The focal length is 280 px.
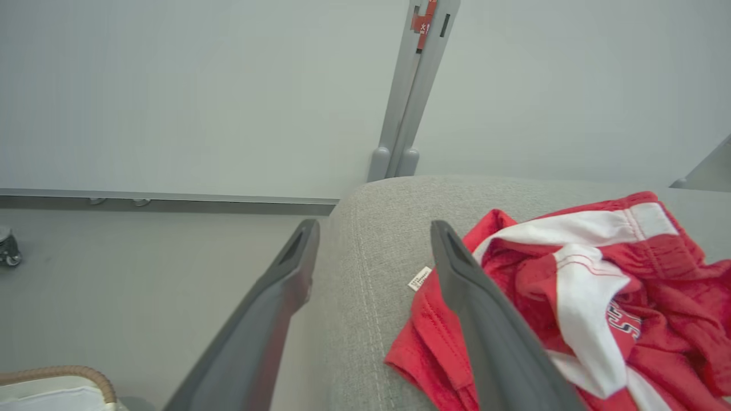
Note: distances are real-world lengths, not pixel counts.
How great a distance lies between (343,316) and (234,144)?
455 mm

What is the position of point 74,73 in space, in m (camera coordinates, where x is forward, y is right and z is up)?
(0.434, -0.477, 0.216)

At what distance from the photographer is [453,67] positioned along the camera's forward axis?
52.2cm

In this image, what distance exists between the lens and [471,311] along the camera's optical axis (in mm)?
72

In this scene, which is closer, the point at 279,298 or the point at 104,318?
the point at 279,298

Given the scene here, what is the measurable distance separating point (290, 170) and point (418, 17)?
15.25 inches

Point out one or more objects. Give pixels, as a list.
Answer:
- small white tag (422,277)

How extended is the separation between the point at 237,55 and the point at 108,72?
0.22 meters

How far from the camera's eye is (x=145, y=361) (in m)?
0.45

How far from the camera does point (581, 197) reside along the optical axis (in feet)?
1.22

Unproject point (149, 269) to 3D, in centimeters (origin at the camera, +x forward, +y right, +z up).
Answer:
(56.5, -44.1, -13.3)

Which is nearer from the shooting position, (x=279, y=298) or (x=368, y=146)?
(x=279, y=298)

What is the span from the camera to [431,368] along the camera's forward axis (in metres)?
0.18

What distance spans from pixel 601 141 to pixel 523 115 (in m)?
0.26

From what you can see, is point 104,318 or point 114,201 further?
point 114,201

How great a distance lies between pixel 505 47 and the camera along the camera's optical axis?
50.6 centimetres

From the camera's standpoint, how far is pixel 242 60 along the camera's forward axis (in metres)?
0.46

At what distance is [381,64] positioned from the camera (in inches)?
19.78
